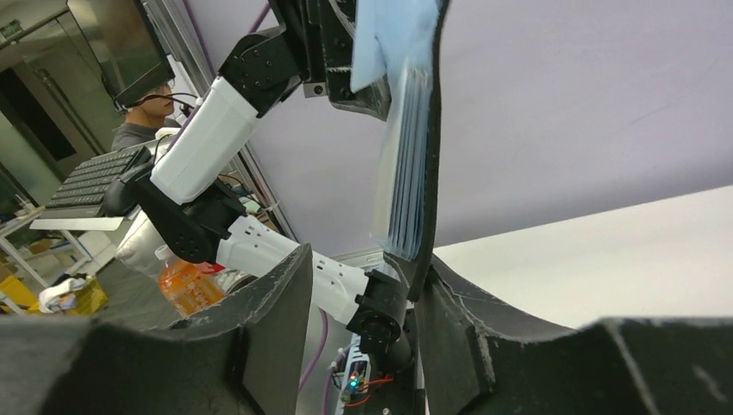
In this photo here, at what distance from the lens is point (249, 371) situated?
0.070m

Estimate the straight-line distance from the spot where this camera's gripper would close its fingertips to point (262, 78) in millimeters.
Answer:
258

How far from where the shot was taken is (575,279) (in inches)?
22.51

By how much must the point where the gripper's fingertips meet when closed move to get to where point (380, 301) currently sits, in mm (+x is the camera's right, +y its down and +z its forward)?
(22, 102, 330)

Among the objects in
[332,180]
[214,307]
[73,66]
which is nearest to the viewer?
[214,307]

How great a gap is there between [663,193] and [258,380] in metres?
0.830

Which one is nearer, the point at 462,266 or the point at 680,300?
the point at 680,300

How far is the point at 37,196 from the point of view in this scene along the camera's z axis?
435.5 centimetres

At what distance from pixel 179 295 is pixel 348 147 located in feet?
1.496

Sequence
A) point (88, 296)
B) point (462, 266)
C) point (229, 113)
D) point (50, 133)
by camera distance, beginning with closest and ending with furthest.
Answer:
point (229, 113)
point (462, 266)
point (88, 296)
point (50, 133)

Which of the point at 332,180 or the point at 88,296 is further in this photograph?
the point at 88,296

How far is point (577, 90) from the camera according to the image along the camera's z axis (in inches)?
24.29

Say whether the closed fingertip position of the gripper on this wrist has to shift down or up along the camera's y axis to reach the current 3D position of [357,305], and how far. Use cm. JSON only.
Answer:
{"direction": "down", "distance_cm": 10.5}

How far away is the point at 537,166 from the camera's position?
2.276ft

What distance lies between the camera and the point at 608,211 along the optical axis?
712 millimetres

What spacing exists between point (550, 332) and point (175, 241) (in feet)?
1.562

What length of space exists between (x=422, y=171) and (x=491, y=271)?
60.0 centimetres

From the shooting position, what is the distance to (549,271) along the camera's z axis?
604mm

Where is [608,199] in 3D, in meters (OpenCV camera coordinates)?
(0.461, -0.018, 0.700)

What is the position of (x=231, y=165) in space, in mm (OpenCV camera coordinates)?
(-273, -88, 763)

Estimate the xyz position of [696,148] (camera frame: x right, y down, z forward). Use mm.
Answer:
(565, -103, 631)

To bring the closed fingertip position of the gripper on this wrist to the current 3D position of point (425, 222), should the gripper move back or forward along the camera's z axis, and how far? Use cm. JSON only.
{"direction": "back", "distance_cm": 4.3}

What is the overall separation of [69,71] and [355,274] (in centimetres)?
507.6

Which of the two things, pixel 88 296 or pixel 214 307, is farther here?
pixel 88 296

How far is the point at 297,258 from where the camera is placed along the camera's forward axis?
125 mm

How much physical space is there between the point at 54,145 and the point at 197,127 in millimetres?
5414

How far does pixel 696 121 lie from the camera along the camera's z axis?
611 mm
